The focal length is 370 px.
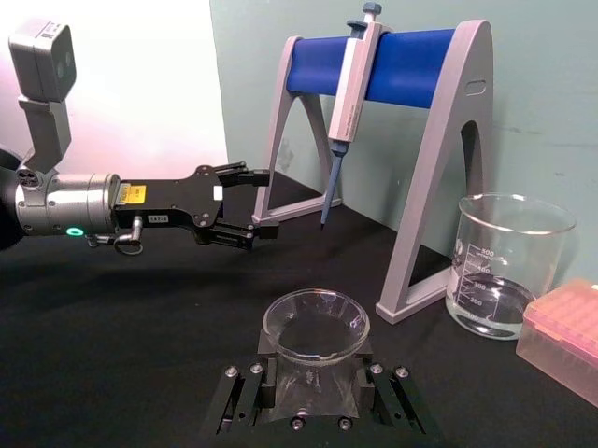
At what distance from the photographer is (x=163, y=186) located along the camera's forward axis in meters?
0.349

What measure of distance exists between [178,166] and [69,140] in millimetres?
775

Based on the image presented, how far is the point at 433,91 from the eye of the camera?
0.328m

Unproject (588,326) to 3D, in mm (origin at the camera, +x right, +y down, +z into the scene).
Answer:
(229, 80, 286)

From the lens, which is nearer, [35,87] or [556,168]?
[35,87]

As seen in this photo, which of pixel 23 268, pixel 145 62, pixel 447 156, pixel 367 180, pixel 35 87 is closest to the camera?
pixel 35 87

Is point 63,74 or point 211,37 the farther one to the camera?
point 211,37

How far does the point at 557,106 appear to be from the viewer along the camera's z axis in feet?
1.103

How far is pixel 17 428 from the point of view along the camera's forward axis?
10.69 inches

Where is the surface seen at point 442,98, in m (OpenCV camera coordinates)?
(0.123, -0.107, 0.310)

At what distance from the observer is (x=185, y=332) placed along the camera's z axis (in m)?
0.362

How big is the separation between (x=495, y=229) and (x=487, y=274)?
0.154ft

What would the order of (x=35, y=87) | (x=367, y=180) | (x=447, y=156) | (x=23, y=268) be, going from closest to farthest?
(x=35, y=87)
(x=447, y=156)
(x=23, y=268)
(x=367, y=180)

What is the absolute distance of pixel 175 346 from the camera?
345 mm

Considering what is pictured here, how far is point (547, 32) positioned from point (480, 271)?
224 mm

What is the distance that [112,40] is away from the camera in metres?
0.861

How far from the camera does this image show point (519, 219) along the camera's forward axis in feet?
1.170

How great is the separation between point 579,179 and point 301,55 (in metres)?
0.350

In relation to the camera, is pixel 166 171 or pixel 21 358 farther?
pixel 166 171

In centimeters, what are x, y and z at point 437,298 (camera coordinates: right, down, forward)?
(15.3, 8.0, 39.7)

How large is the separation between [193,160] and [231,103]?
0.668ft

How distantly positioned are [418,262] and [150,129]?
31.49 inches

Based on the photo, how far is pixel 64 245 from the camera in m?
0.531
